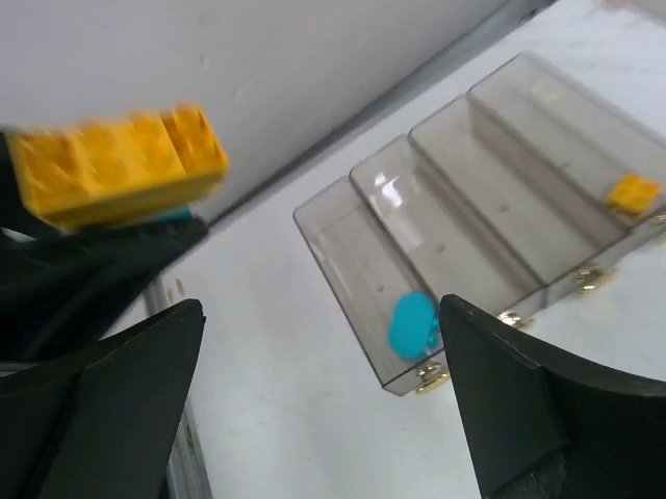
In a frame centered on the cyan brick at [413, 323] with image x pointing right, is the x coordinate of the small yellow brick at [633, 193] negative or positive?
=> positive
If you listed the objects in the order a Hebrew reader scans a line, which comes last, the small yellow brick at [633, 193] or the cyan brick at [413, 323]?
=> the cyan brick
